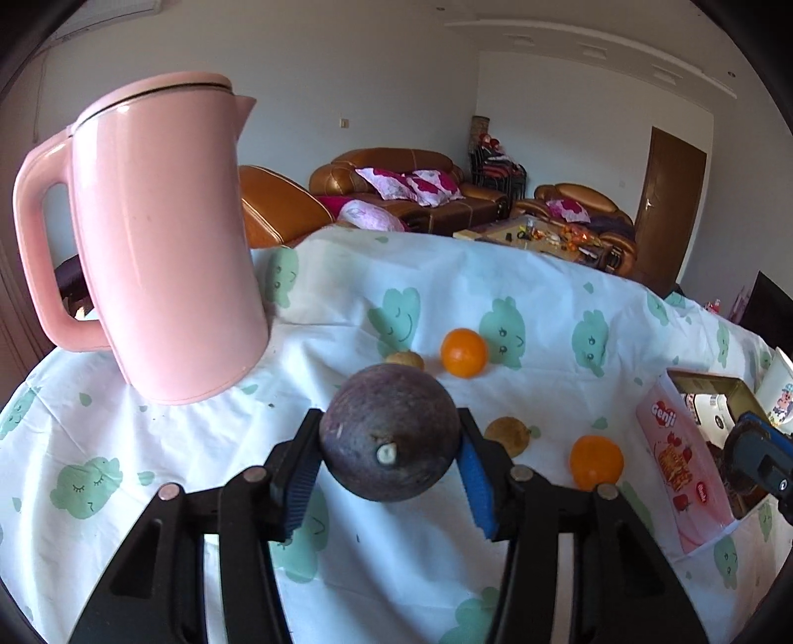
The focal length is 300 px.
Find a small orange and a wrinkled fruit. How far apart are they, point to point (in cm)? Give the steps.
Small orange: pixel (464, 349), depth ~ 21.3 cm
Wrinkled fruit: pixel (389, 430), depth ~ 8.7 cm
Gap in the image plane ~ 5.7 cm
Depth gap = 21.3 - 8.7 = 12.6 cm
Straight-line distance = sqrt(gap in the image plane**2 + depth gap**2) = sqrt(5.7**2 + 12.6**2) = 13.8 cm
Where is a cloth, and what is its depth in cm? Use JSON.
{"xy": [579, 341], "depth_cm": 24.1}
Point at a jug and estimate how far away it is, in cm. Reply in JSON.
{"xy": [169, 258], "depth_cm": 13.9}
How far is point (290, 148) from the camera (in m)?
1.98
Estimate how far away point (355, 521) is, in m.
0.13
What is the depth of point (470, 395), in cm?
21.0
